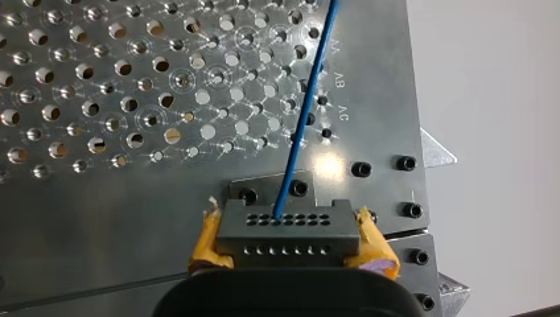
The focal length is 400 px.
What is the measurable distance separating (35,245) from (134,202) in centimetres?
5.5

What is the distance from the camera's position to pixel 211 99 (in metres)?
0.228

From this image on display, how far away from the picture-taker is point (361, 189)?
24.7 centimetres

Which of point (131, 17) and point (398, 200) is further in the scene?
point (398, 200)

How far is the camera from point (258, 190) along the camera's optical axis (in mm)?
229

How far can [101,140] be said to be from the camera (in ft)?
0.717

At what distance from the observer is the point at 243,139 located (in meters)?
0.232

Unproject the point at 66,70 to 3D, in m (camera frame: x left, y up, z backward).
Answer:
(0.115, 0.053, -0.214)

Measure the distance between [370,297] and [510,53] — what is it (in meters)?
0.267

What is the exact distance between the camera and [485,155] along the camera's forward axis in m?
0.282

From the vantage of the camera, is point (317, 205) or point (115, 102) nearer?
point (115, 102)

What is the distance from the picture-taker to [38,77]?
212 millimetres

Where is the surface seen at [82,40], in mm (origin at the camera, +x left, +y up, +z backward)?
(107, 70, -215)

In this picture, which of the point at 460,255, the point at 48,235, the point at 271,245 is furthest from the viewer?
the point at 460,255

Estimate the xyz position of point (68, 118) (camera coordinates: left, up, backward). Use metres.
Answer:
(0.115, 0.028, -0.215)

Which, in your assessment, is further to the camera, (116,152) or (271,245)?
(116,152)

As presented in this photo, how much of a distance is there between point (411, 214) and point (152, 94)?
0.171 m

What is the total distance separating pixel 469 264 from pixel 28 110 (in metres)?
0.304

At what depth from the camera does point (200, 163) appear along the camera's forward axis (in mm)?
228

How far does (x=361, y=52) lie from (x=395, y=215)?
104mm

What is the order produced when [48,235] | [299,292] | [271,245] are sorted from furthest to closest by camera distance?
[48,235] > [271,245] > [299,292]

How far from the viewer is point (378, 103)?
24.7 centimetres
